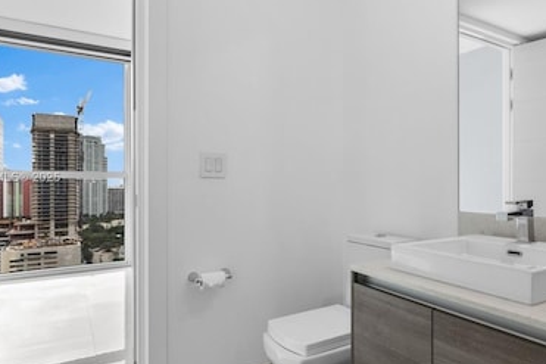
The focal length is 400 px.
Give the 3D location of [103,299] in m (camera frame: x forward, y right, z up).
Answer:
(3.83, -1.42, -1.02)

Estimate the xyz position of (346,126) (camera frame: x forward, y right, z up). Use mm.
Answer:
(2448, 471, 348)

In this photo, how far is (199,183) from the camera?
2131 mm

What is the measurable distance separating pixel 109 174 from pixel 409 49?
353 centimetres

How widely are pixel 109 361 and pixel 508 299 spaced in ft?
8.00

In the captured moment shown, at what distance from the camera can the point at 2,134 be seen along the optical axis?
4126 millimetres

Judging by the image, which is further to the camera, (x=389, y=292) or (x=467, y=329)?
(x=389, y=292)

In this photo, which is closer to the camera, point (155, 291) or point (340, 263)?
point (155, 291)

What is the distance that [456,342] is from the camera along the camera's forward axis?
100 cm

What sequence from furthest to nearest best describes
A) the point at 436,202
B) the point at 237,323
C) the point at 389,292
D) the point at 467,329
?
the point at 237,323
the point at 436,202
the point at 389,292
the point at 467,329

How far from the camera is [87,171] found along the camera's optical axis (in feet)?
14.7

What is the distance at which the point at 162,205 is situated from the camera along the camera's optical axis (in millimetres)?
2029

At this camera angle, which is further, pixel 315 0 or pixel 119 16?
pixel 119 16

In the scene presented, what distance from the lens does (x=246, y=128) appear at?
2.23m

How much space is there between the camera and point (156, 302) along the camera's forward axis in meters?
2.02

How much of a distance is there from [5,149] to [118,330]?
2.12 metres

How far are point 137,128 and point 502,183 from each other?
5.54 ft

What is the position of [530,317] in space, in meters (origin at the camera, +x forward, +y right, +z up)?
(0.83, 0.59, -0.31)

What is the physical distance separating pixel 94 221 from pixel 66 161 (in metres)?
0.67

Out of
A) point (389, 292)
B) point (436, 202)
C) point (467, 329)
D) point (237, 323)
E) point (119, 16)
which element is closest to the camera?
point (467, 329)

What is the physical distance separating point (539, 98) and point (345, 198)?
126 cm

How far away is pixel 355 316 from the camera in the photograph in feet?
4.63

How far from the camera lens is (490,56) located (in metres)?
1.60
